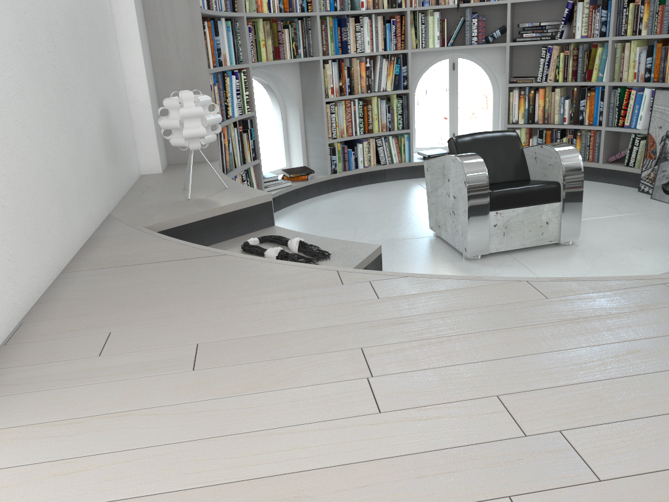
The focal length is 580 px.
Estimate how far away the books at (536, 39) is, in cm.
553.1
